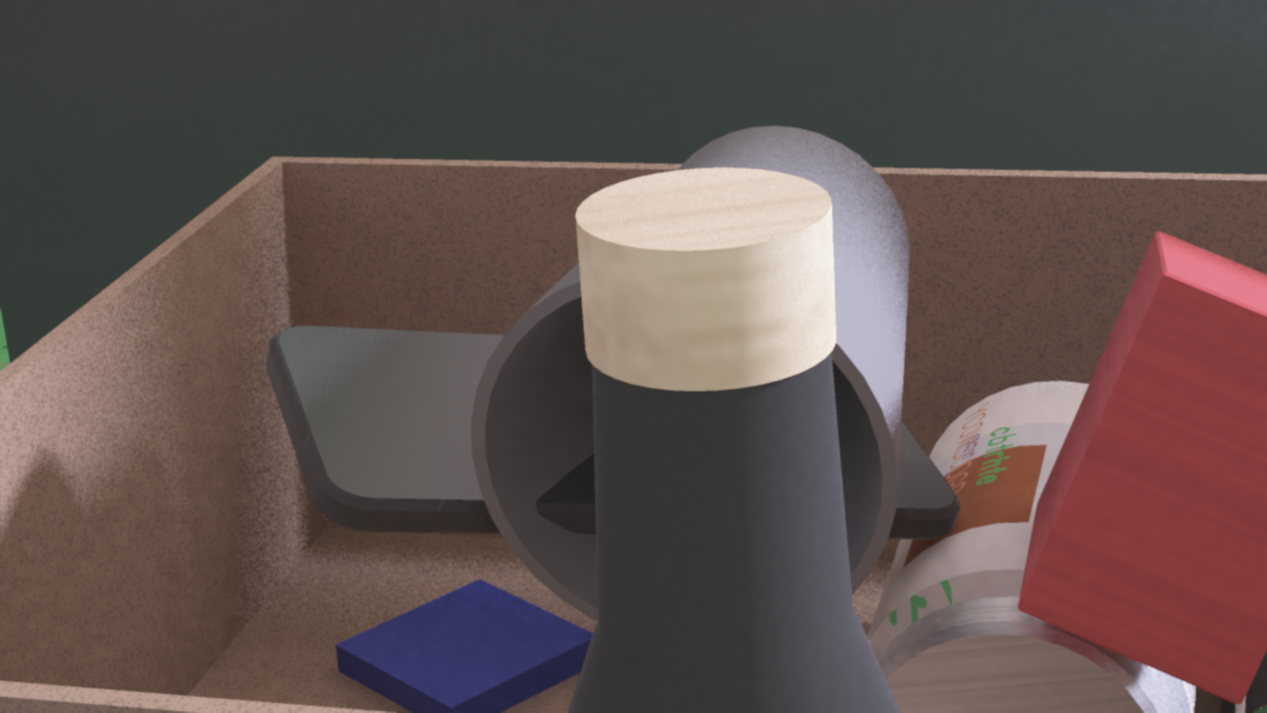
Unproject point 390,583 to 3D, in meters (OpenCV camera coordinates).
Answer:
(-0.071, 0.066, 0.698)

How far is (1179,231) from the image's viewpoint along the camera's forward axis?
2.075 feet

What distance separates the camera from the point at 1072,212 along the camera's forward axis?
638 mm

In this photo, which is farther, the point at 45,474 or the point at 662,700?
the point at 45,474

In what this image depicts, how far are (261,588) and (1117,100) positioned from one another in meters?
0.527

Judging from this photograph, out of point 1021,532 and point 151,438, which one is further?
point 151,438

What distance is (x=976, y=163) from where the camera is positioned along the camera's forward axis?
3.537ft

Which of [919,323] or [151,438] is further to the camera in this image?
[919,323]

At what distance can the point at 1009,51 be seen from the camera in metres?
1.058

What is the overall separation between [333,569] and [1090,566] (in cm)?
31.8

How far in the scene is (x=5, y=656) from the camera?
550mm

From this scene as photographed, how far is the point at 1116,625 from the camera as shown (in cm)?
44.3

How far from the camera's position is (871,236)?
52.1cm

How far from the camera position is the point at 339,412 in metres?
0.519

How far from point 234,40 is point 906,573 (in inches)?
23.63

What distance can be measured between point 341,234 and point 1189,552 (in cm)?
32.5

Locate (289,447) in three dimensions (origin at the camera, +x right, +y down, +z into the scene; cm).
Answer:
(-10.1, 2.7, 70.5)
